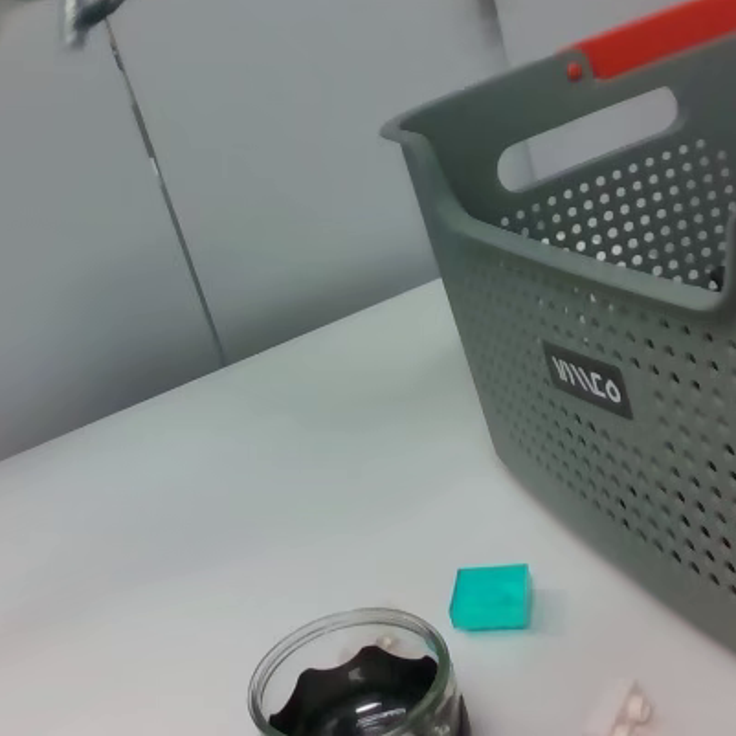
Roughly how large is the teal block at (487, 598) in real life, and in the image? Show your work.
Physical size ≈ 3.6 cm
Opposite edges: (451, 600), (532, 596)
Apparent size = √((532 - 451)² + (600 - 596)²) = 81 px
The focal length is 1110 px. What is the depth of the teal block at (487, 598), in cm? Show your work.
Depth = focal length × physical size / apparent size = 1110 × 3.6 / 81 = 49.3 cm
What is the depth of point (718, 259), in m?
0.652
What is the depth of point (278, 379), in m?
0.838
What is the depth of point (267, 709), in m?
0.426
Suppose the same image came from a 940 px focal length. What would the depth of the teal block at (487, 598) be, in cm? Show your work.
Depth = focal length × physical size / apparent size = 940 × 3.6 / 81 = 41.8 cm
